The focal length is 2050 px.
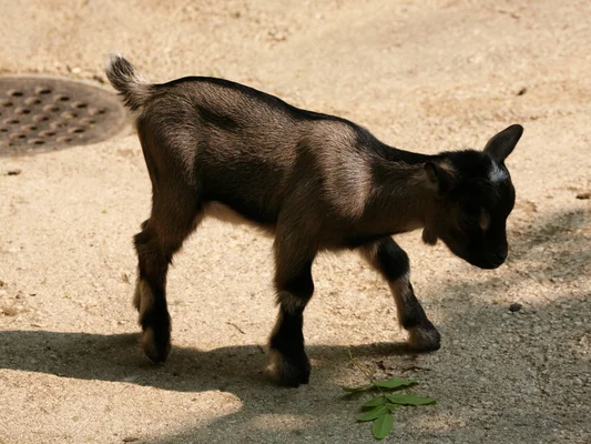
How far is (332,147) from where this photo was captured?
36.8 ft

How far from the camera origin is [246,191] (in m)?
11.5

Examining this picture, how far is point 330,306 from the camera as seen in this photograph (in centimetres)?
1317

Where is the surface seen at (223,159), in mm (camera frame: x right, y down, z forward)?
(-403, -350, 11436)

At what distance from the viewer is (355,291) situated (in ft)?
44.1

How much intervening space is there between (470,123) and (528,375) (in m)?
5.92

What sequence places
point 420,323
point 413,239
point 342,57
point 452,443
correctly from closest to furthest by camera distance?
point 452,443
point 420,323
point 413,239
point 342,57

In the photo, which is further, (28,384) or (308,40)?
(308,40)

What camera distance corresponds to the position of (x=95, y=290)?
13.4 m

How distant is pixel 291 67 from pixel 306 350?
7.06 meters

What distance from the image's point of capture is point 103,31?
20.1 meters

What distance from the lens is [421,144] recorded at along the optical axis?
16.5 meters

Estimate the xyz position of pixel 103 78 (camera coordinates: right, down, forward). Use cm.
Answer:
(-179, -134, 1912)

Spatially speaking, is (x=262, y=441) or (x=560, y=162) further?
(x=560, y=162)

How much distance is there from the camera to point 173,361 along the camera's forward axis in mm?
12169

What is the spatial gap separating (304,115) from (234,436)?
7.05 feet

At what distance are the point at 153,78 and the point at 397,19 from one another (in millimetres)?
2692

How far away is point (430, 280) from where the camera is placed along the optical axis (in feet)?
44.4

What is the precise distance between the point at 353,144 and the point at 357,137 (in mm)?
88

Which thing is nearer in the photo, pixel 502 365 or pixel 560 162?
pixel 502 365

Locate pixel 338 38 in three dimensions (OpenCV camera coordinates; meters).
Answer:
(0.42, -1.77, 19.75)

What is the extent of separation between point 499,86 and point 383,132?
159 centimetres

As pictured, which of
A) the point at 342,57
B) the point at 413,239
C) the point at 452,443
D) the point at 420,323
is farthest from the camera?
the point at 342,57
